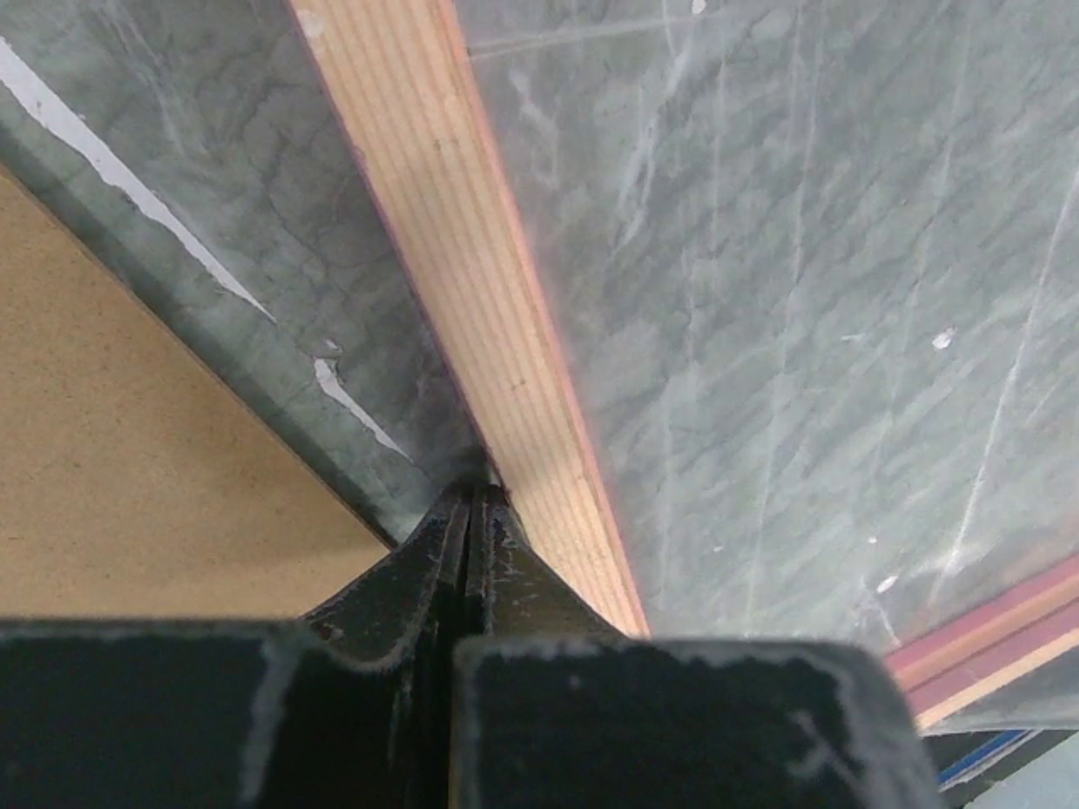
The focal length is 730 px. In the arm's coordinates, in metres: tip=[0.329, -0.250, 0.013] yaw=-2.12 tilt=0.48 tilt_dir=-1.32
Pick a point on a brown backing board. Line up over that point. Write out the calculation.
Brown backing board: at (42, 476)
Going straight down, the gripper lands at: (475, 494)
Error right in the picture ~ -0.073 m
Error up in the picture ~ 0.023 m
Picture right, in the arm's axes = (cos(yaw), sin(yaw)) = (cos(-2.12), sin(-2.12)) = (-0.522, -0.853)
Picture up, in the arm's axes = (-sin(yaw), cos(yaw)) = (0.853, -0.522)
Move = error right * picture right + error up * picture up = -0.073 * (-0.522, -0.853) + 0.023 * (0.853, -0.522) = (0.058, 0.050) m
New position = tip + move = (0.329, -0.250) + (0.058, 0.050) = (0.387, -0.200) m
Distance to move = sqrt(0.058**2 + 0.050**2) = 0.077 m
Lined up before the move (within 0.02 m)? 0.077 >= 0.02, so no
